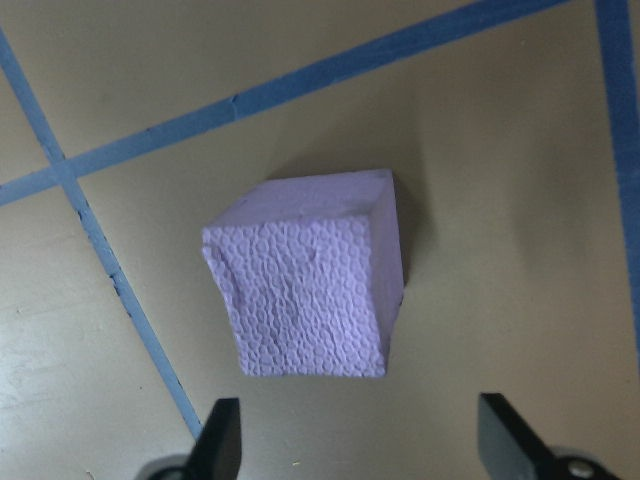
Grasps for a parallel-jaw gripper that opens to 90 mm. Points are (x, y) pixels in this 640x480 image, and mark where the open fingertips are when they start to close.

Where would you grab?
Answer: [[213, 206], [423, 306]]

